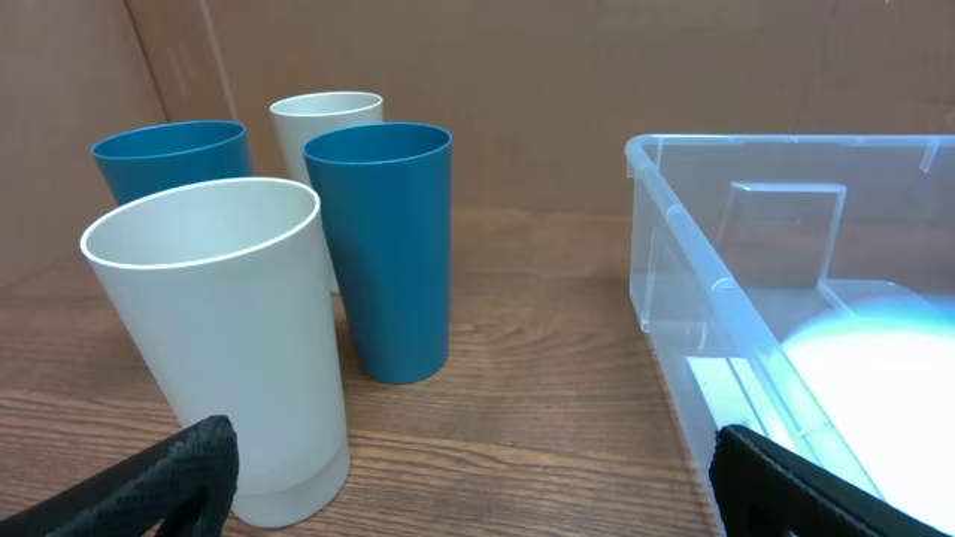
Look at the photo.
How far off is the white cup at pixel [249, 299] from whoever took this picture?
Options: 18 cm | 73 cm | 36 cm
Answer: 18 cm
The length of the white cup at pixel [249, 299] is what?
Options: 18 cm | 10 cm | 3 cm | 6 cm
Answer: 18 cm
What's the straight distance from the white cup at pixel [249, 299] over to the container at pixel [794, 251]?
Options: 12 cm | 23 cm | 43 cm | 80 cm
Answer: 43 cm
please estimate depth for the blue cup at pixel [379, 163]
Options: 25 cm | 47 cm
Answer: 25 cm
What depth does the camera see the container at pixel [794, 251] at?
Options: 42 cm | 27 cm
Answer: 42 cm
